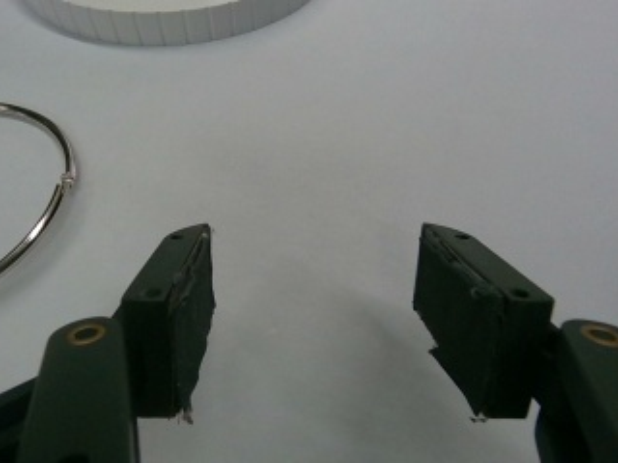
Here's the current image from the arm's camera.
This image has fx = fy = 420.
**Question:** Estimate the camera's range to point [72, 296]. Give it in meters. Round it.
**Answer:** 0.12 m

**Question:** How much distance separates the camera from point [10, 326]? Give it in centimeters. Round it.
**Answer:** 11 cm

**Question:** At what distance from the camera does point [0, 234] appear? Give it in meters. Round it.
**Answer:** 0.13 m

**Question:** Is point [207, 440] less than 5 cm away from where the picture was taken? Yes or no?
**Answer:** no

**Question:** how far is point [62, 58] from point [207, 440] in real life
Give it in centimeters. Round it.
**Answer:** 17 cm

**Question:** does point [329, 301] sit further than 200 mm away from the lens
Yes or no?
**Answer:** no

